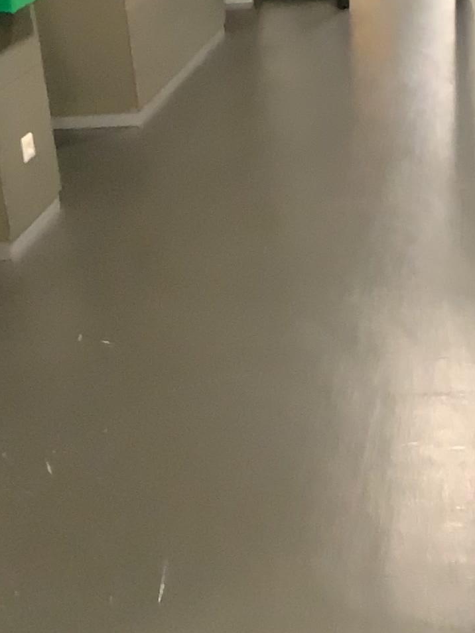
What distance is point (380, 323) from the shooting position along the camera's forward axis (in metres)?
3.05

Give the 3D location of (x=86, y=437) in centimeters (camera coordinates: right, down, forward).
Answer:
(-37, 29, 267)

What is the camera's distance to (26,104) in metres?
3.81

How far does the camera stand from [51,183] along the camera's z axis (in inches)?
161

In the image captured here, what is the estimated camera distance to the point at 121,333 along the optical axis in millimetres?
3140

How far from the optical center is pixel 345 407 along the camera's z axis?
2.68 metres

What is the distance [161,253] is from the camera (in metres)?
3.64

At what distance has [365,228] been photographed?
3.68 metres

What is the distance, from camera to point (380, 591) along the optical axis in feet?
6.86

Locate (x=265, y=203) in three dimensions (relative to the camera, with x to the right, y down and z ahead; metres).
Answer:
(0.11, -0.42, 3.98)

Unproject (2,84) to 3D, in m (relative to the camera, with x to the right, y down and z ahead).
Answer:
(-0.82, -0.80, 3.64)

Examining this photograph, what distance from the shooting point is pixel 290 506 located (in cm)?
236
